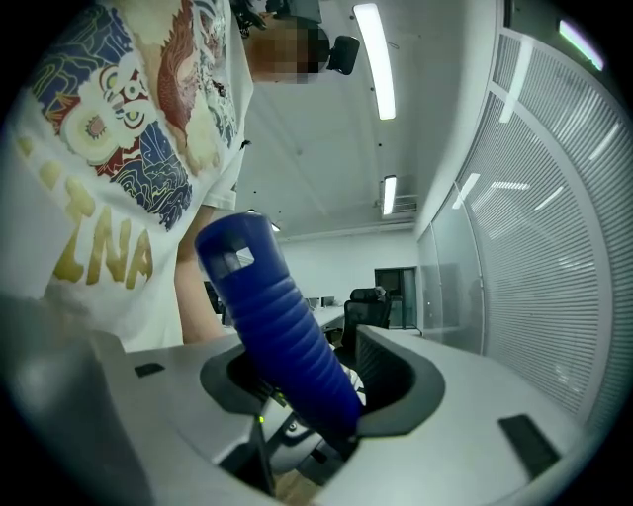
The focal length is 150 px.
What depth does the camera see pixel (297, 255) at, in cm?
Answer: 516.7 centimeters
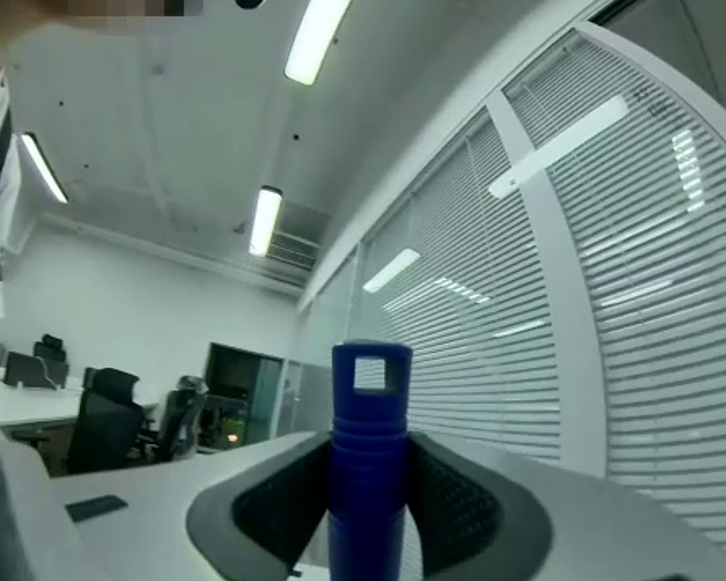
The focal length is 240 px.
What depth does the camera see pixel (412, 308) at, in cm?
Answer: 101.9 centimeters
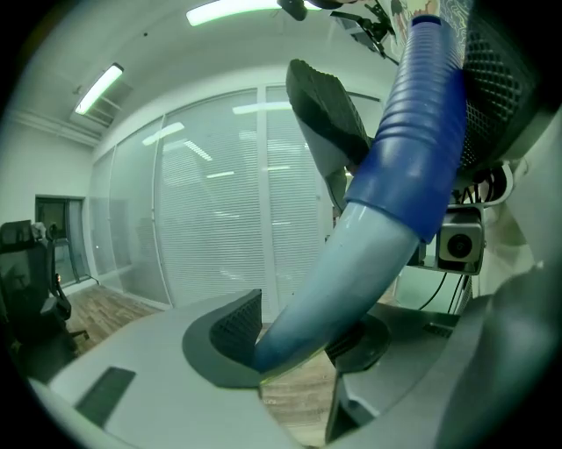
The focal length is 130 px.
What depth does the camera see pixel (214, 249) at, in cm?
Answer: 116.9 centimeters
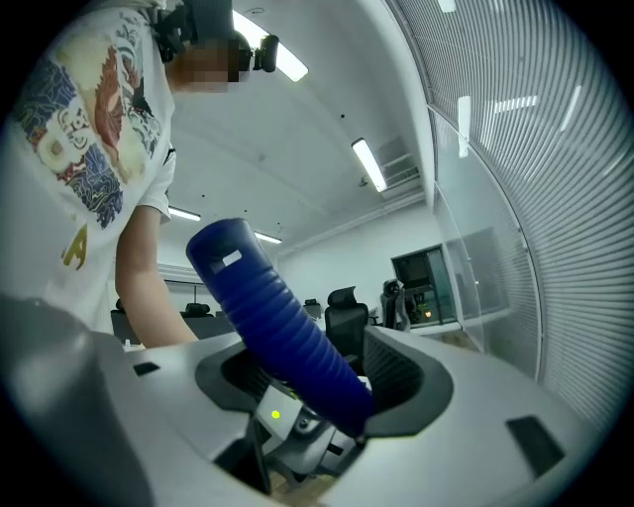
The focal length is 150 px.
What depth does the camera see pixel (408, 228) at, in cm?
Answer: 332.6 centimeters
